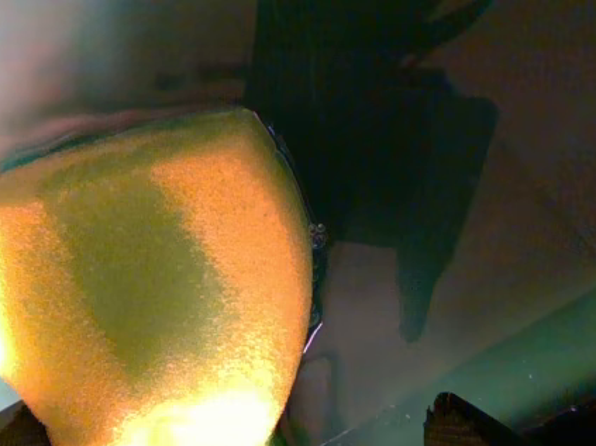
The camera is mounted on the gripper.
Operator: Is the sponge at column 158, row 283 located at the right of the gripper, in this picture?
[A] Yes
[B] No
Robot: B
Operator: Please report the up or down distance, in the wrist camera image, between the gripper's pointing line and the sponge at column 158, row 283.
[A] up 3 centimeters
[B] down 3 centimeters
Robot: A
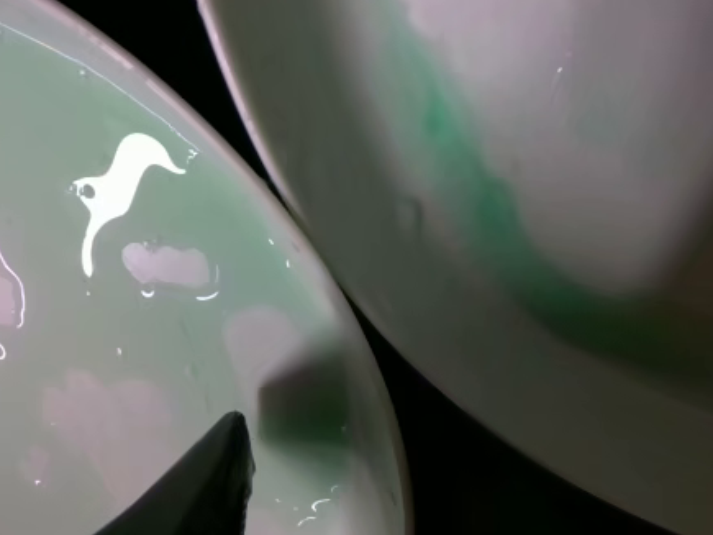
Operator: Is the white plate at column 554, row 132 located at the right of the gripper, in this picture?
[A] Yes
[B] No
Robot: A
Operator: Please report the up or down distance, in the wrist camera image, between the gripper's pointing line and the white plate at column 554, row 132.
[A] up 6 centimeters
[B] down 6 centimeters
Robot: A
